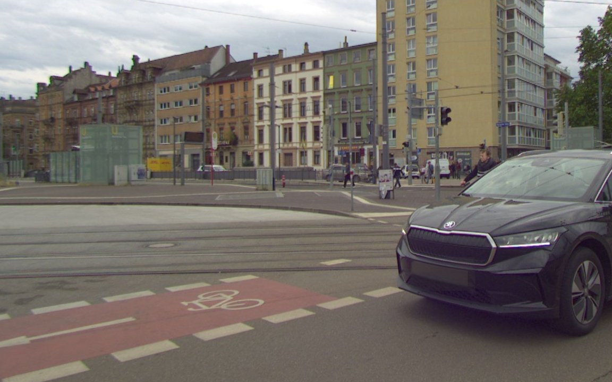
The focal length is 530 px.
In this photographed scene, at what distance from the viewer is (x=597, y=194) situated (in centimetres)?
476

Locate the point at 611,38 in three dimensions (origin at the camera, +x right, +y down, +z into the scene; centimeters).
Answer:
(3666, -1749, 5950)

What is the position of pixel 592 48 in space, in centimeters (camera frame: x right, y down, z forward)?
(3368, -1614, 5860)

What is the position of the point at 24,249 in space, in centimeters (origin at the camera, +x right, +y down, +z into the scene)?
(-490, 97, 978)

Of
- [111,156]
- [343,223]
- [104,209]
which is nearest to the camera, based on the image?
[343,223]

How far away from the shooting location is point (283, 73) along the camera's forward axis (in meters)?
78.1

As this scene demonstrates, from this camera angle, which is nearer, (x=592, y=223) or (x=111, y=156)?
(x=592, y=223)

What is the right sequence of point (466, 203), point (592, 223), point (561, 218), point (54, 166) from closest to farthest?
point (561, 218), point (592, 223), point (466, 203), point (54, 166)

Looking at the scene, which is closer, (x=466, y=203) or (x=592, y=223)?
(x=592, y=223)

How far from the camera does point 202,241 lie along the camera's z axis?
10.4 metres

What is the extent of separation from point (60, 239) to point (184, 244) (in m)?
2.97

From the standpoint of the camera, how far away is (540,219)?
4220 millimetres

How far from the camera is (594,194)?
15.6 feet

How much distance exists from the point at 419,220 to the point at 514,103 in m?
63.6

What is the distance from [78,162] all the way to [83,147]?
3.79ft

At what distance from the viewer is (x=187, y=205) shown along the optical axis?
20.9 meters

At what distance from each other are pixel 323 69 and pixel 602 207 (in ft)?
232

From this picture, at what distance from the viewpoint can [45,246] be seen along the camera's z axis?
33.2ft

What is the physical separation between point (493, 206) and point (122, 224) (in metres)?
10.7

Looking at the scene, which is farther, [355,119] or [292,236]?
[355,119]

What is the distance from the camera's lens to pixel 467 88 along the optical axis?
2334 inches

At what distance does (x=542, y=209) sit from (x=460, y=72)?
59117 mm

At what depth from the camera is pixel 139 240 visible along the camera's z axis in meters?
10.8
